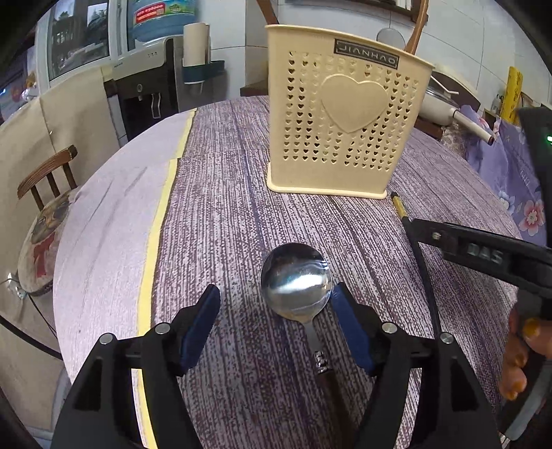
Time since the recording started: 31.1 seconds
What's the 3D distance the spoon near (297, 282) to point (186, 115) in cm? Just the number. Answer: 44.4
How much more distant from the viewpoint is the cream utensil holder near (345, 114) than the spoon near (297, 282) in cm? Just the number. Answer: 3.7
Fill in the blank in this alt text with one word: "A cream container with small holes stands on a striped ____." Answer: Tablecloth
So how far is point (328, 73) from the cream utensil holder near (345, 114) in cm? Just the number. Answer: 3.7
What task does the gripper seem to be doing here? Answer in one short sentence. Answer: It seems to be picking up a round-headed metal utensil with a dark handle.
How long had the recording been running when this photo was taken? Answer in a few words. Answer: 31.1 seconds
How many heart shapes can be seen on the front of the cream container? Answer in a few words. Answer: One heart shape
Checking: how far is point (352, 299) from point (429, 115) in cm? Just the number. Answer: 80.3
